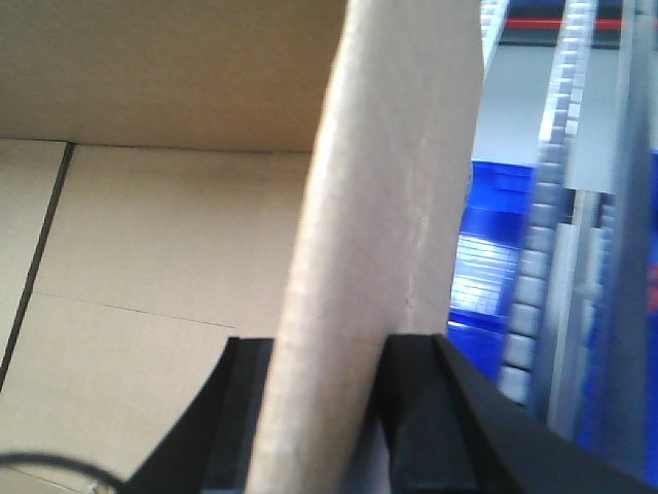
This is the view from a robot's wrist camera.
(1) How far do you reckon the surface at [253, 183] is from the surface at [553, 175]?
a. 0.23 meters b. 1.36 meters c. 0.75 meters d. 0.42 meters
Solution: d.
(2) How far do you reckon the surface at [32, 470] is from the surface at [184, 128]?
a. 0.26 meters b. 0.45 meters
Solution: a.
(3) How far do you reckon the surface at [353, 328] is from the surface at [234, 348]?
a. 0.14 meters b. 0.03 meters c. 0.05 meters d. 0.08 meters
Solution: b.
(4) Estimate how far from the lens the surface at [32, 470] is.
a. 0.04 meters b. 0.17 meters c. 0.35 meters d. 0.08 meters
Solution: c.
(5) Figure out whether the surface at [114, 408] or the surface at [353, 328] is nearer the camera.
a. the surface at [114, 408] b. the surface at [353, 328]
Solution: b.
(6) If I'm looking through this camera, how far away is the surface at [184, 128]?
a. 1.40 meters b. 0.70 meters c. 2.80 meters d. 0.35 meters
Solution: d.
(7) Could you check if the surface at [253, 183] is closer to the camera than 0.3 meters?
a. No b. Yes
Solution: a.
